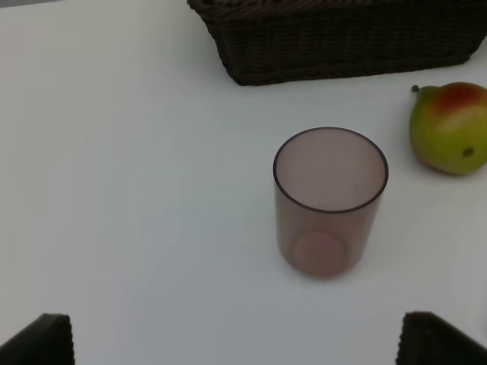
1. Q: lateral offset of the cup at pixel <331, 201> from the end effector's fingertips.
7 cm to the right
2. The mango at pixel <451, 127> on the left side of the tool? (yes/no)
No
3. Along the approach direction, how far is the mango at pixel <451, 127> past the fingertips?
Approximately 24 cm
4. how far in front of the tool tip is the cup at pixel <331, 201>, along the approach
Approximately 21 cm
